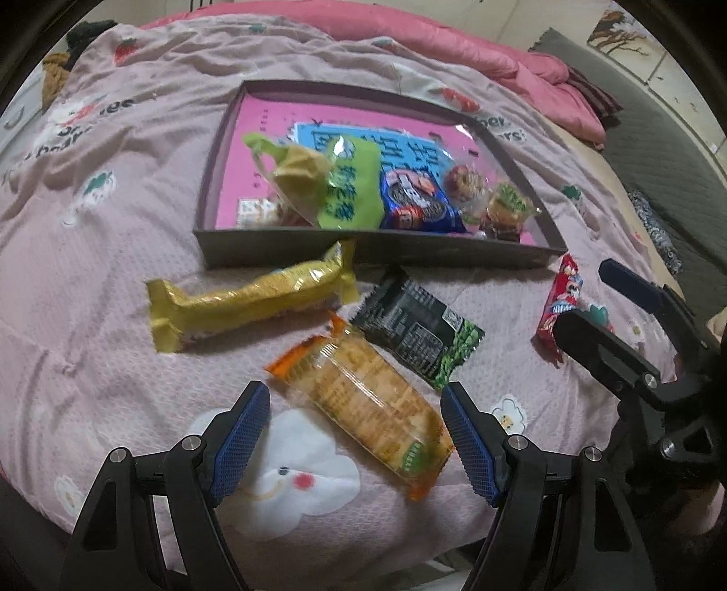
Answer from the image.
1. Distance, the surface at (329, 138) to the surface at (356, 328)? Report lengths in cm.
18.6 centimetres
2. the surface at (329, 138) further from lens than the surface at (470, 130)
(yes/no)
no
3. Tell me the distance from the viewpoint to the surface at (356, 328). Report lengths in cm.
15.2 centimetres
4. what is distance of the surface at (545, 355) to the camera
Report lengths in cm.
18.5 centimetres
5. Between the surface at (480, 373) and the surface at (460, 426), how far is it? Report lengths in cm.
9.7 centimetres
